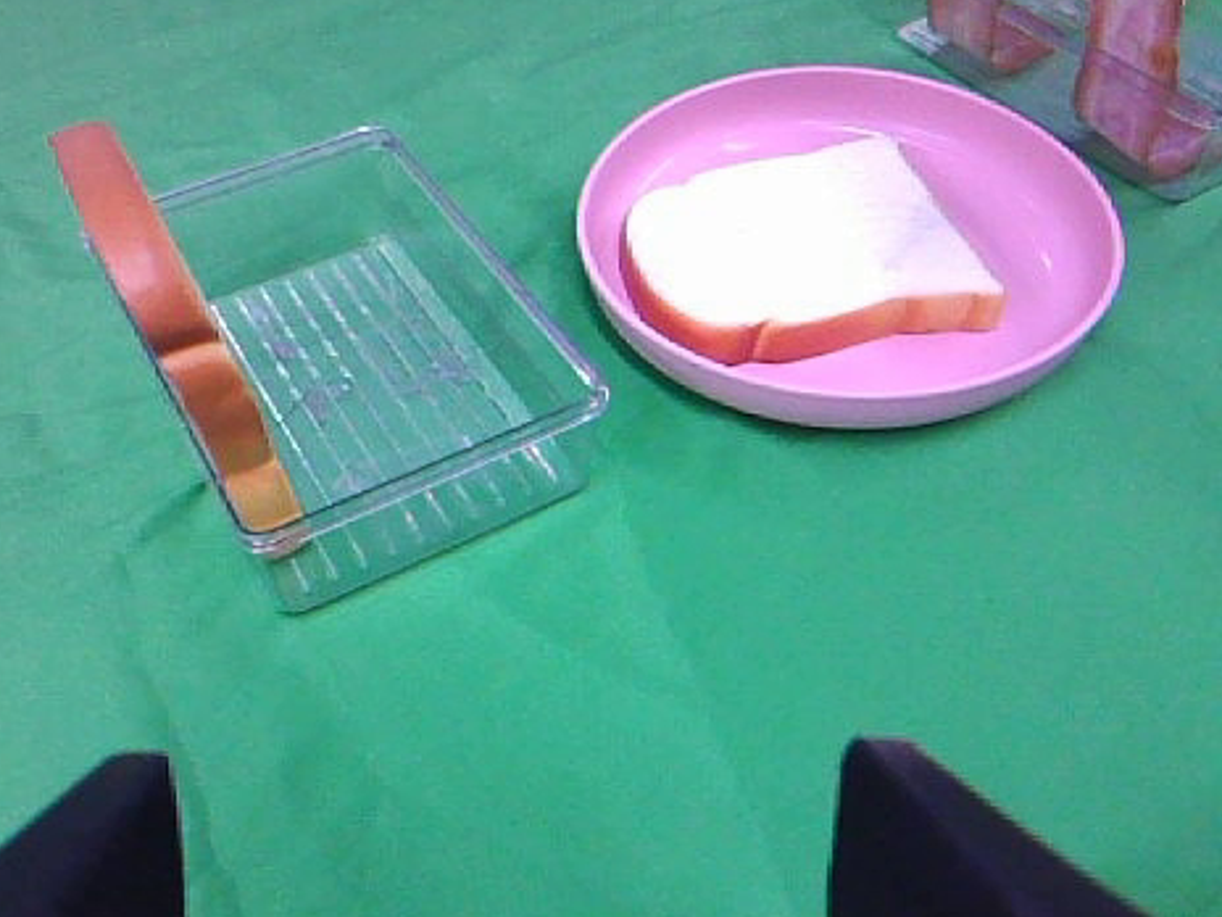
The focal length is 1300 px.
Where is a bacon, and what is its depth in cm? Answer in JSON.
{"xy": [1128, 98], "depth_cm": 55.6}
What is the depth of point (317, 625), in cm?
43.9
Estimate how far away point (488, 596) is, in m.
0.443
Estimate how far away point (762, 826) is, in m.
0.384
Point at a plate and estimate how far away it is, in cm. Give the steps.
Pixel: (1023, 198)
Endpoints: (580, 247), (1123, 247)
Size in the image = 1123 - 580 = 543 px
Real size ~ 20.7 cm
Depth = focal length * real size / size in the image = 1300 * 20.7 / 543 = 49.6 cm
